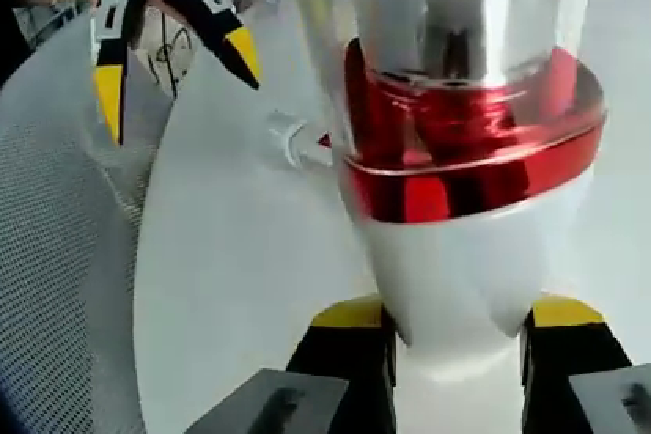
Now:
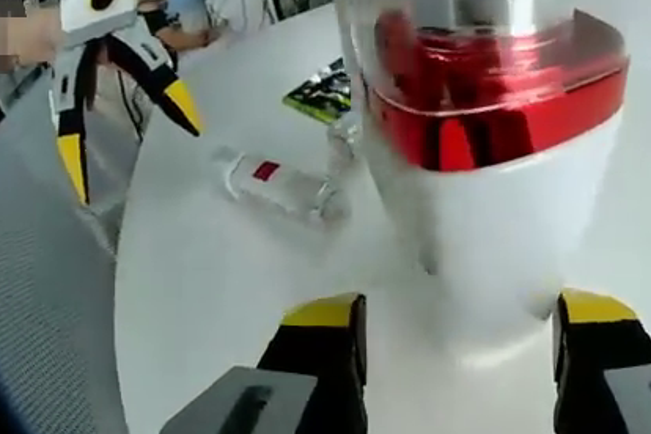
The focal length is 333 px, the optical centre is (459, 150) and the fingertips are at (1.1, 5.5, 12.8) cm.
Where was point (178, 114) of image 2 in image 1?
[238, 62]
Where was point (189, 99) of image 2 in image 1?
[252, 49]
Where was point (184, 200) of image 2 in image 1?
[224, 162]
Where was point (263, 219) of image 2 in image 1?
[321, 187]
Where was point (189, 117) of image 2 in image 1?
[251, 67]
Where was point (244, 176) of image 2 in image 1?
[306, 142]
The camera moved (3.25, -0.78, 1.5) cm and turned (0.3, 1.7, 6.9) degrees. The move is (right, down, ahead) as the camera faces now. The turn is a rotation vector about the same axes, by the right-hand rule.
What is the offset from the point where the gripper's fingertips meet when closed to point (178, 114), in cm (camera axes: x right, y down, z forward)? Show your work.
In image 1: (238, 62)
Lens distortion: too large to triangulate
Estimated depth: about 18.9 cm
Right of the camera: about -21.8 cm
Down from the camera: about -2.9 cm
From the fingertips = (right, down, depth) - fingertips = (-21.8, -2.9, 18.9) - (1.1, 5.5, 12.8) = (-22.9, -8.4, 6.1) cm
Would closing now pinch that exact spot? no
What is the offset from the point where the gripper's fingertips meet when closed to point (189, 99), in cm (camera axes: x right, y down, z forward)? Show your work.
In image 1: (252, 49)
Lens distortion: too large to triangulate
Estimated depth: about 19.8 cm
Right of the camera: about -21.4 cm
Down from the camera: about -4.0 cm
From the fingertips = (right, down, depth) - fingertips = (-21.4, -4.0, 19.8) - (1.1, 5.5, 12.8) = (-22.5, -9.5, 7.0) cm
Would closing now pinch that exact spot? no
